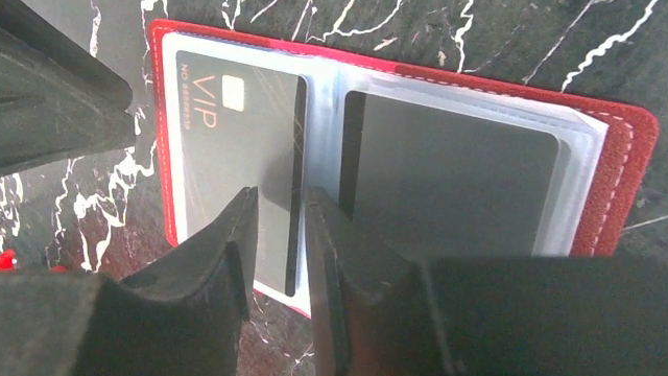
From the camera's view, which of the two is not the rightmost: the thin credit card at (447, 171) or the grey credit card at (241, 100)?
The grey credit card
If the arm must stay on the far side of the grey credit card at (241, 100) from the thin credit card at (447, 171), which side of the grey credit card at (241, 100) should it be on, left or right?
Left
